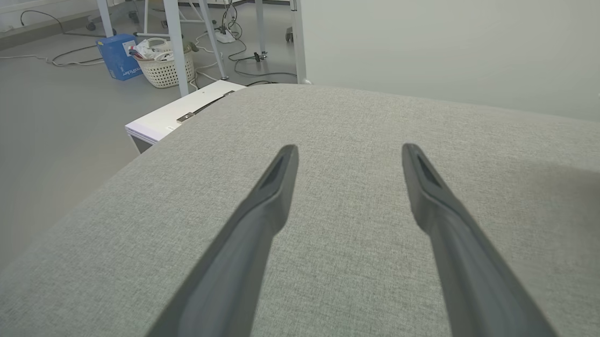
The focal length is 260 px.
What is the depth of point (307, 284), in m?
0.177
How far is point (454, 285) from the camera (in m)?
0.062
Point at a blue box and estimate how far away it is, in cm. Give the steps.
Position in the image: (120, 56)
Opposite edges: (114, 35), (128, 78)
Apparent size = √((128 − 114)² + (78 − 35)²) = 45 px
True size ≈ 21.2 cm
Distance from the camera = focal length × true size ÷ apparent size = 260 × 21.2 ÷ 45 = 122.5 cm
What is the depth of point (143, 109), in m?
1.080
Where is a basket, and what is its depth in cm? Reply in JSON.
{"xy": [165, 65], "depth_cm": 116.7}
